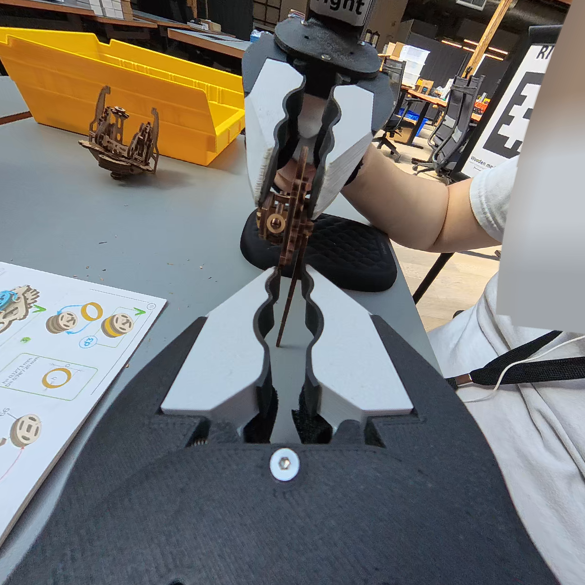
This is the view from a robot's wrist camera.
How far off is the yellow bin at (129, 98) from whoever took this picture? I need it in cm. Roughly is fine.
around 34 centimetres
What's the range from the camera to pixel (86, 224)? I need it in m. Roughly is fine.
around 0.25 metres
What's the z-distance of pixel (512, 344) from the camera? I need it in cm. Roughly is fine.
around 24 centimetres
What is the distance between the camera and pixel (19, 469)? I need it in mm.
around 121 millimetres
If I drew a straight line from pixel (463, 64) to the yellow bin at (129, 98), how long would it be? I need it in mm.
around 6732 millimetres
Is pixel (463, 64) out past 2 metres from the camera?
yes
